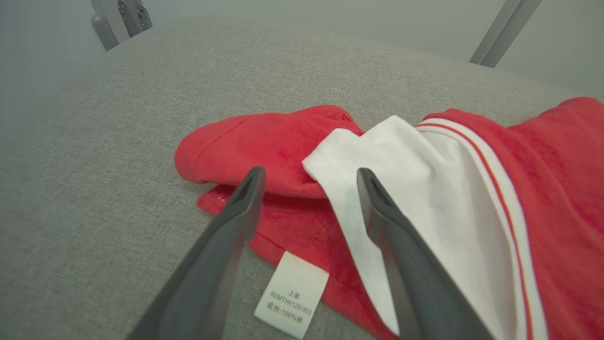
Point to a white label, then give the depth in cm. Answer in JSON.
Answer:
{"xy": [291, 293], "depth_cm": 11.8}

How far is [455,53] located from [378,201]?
68.5 centimetres

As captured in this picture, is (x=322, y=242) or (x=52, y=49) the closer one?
(x=322, y=242)

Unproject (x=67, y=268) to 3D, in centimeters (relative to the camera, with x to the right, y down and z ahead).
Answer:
(-13.0, 6.0, 12.1)

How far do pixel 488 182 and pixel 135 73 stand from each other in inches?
12.30

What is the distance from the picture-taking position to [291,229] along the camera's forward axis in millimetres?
135

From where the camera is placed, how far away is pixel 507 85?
0.281 metres

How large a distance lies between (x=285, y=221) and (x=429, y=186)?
0.084 metres

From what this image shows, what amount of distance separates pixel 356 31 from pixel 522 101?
457mm

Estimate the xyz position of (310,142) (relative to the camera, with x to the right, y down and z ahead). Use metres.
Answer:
(0.006, -0.012, 0.146)

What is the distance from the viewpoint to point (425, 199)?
0.126m

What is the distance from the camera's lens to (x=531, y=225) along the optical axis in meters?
0.112

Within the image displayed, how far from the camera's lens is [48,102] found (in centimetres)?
20.3

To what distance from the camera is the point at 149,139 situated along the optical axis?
0.576 ft

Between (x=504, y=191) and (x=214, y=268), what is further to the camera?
(x=504, y=191)

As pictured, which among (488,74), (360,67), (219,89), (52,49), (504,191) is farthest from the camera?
(52,49)

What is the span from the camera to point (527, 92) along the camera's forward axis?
271mm

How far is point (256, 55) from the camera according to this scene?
0.875 ft
